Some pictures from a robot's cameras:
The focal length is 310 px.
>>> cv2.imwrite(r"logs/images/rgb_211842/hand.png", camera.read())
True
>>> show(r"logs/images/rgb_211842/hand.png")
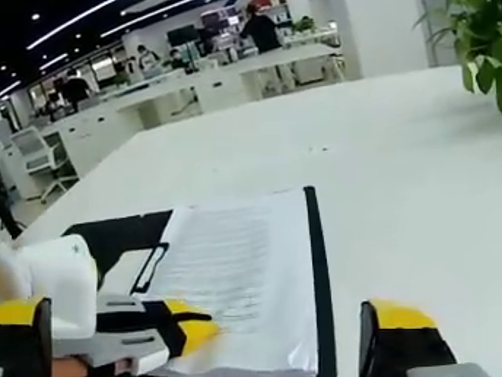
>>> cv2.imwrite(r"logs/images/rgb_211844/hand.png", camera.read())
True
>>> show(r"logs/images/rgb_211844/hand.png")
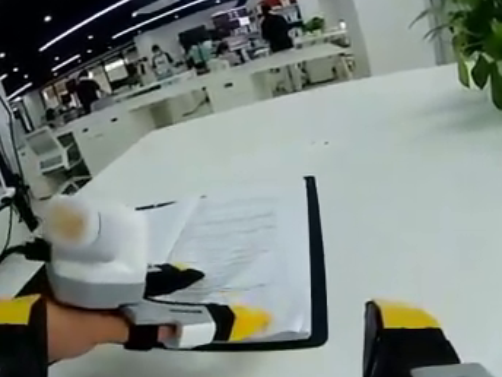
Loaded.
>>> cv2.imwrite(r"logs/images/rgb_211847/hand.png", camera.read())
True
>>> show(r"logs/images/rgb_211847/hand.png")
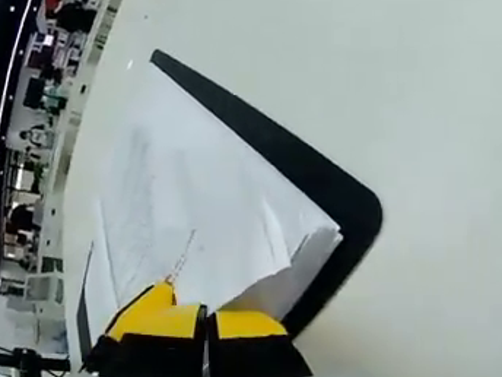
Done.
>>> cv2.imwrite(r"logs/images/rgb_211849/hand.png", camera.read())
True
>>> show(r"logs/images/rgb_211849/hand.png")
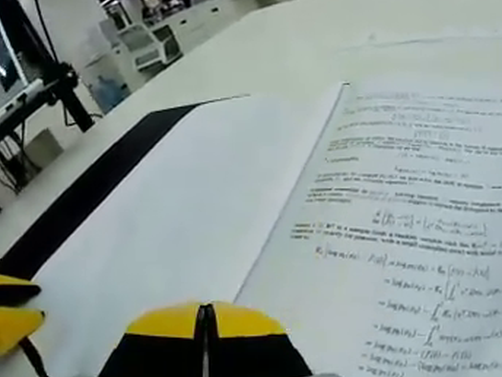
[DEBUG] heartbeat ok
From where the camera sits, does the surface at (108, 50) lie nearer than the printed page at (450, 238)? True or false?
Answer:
False
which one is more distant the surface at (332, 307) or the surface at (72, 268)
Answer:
surface at (72, 268)
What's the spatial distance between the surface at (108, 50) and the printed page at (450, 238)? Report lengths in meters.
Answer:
4.177
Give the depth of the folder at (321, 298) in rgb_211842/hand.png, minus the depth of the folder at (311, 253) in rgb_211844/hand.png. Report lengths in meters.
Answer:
-0.066
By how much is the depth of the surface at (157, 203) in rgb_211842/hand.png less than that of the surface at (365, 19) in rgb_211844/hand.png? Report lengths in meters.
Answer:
1.729
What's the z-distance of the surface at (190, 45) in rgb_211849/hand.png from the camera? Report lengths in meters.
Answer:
2.560
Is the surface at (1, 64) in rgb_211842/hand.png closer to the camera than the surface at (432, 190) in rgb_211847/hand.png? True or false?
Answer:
False
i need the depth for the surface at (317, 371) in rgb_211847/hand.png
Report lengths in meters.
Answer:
0.096
